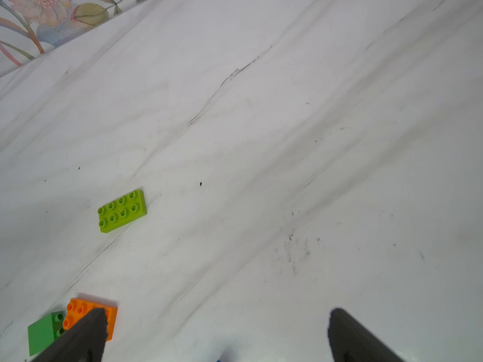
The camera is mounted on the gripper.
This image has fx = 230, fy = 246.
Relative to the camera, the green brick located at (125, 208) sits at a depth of 29cm.
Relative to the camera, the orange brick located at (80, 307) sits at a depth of 26cm.
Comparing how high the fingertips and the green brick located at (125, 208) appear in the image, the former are lower.
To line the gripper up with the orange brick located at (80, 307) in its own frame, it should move 16cm left and 14cm down.
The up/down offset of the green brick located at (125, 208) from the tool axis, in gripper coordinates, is 5cm down.
